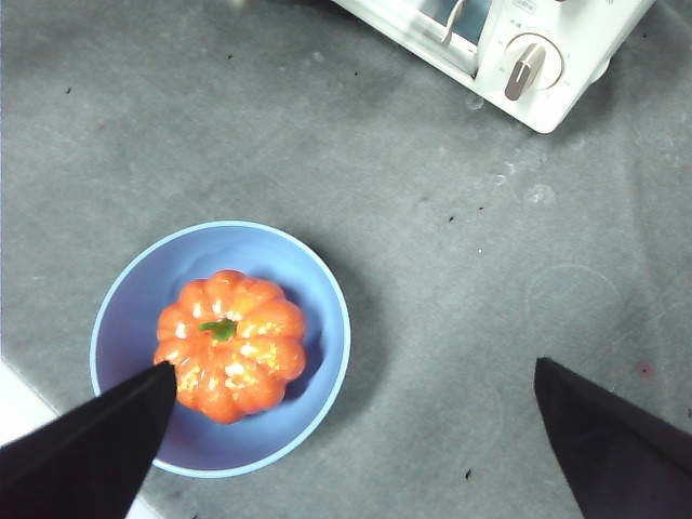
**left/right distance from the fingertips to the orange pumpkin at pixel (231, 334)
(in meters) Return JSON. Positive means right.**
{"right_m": -0.065}

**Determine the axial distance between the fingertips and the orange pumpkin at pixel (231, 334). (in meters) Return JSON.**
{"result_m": 0.120}

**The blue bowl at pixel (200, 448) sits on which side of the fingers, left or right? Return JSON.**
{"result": "left"}

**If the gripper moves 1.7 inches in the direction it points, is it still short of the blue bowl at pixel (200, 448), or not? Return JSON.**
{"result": true}

